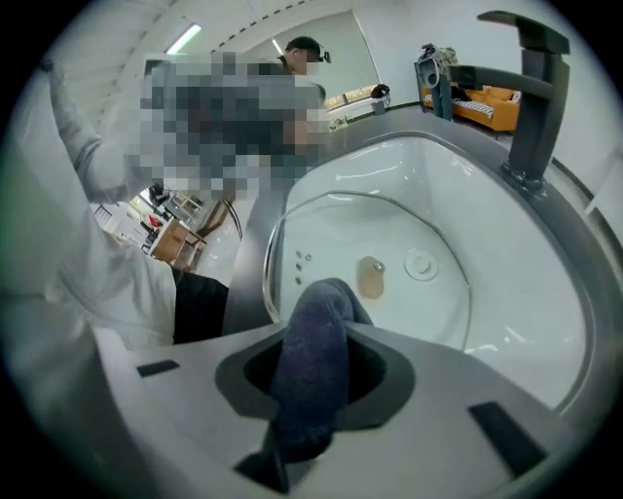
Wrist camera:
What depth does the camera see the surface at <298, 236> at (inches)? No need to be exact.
10 in.
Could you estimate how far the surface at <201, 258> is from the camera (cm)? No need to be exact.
It's about 207 cm away.
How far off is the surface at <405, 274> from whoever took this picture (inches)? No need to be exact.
Looks like 10 in.
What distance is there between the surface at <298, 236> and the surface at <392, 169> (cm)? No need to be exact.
Approximately 25 cm.
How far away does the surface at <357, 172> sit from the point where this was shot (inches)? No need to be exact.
That's 11 in.
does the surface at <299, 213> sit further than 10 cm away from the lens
yes
